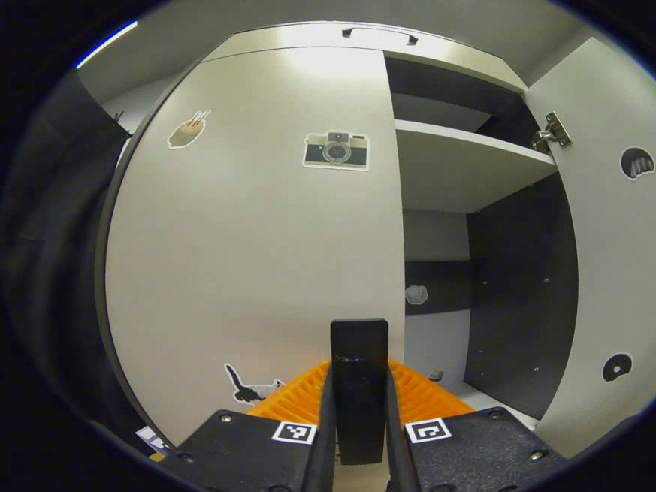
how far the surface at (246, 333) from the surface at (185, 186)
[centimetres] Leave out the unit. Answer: 13
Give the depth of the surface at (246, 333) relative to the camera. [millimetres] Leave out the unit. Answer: 148
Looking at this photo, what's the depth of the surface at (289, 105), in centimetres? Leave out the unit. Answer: 18
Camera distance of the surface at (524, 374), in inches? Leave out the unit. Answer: 9
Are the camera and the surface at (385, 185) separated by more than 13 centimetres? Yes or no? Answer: yes
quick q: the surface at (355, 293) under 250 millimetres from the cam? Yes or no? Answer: yes
